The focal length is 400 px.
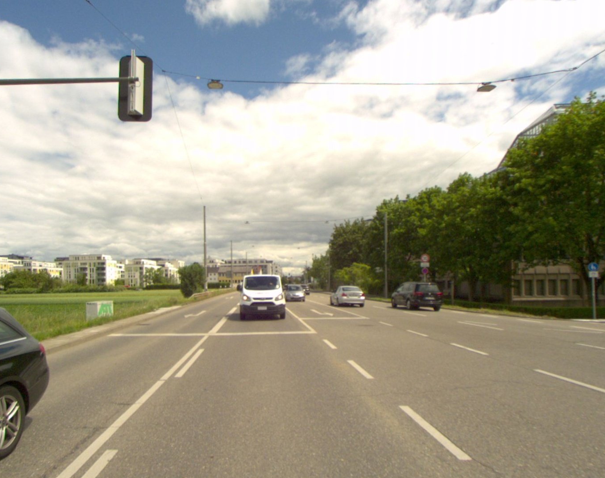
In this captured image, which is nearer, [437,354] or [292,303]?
[437,354]

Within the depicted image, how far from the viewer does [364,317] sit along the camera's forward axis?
19245 mm

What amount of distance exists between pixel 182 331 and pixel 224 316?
5781 millimetres

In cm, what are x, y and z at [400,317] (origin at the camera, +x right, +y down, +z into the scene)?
(456, 382, 1960)

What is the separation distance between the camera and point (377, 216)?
54.3 meters

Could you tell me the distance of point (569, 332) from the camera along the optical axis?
14308 millimetres

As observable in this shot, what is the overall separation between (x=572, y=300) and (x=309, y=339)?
42.9 m

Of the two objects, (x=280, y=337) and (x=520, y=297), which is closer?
(x=280, y=337)

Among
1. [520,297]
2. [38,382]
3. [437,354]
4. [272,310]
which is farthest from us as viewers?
[520,297]

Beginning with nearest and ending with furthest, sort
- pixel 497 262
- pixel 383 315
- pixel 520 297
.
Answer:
pixel 383 315
pixel 497 262
pixel 520 297

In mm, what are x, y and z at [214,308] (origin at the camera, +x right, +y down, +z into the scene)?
(-5751, 4539, 25304)

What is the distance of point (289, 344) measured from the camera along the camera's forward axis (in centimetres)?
1065

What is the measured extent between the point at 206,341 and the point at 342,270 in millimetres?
66926

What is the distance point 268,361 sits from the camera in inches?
330

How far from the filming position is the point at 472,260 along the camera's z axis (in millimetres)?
34191

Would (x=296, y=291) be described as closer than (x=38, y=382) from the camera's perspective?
No

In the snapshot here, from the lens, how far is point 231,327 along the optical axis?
14.9 m

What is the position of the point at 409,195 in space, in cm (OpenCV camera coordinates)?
(1300, -509, 5359)

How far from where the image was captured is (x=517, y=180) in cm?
3288

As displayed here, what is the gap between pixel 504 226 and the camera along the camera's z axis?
33161mm

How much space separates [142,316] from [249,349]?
10.0 meters

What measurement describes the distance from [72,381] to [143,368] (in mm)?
1438

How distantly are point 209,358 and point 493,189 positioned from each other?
31023 millimetres
